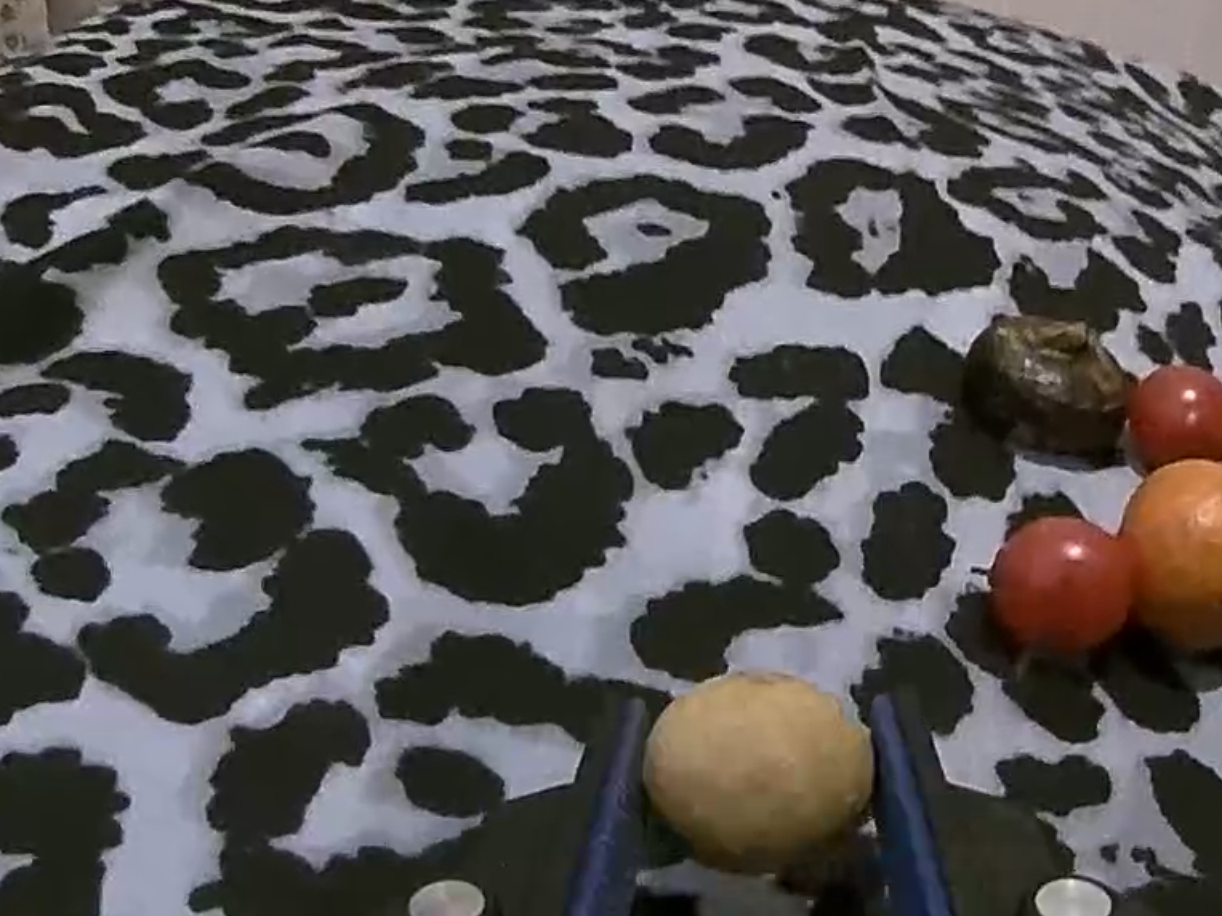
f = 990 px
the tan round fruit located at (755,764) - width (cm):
2.5
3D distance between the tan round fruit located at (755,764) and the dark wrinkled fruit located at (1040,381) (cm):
14.7
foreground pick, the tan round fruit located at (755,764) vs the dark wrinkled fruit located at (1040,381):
tan round fruit
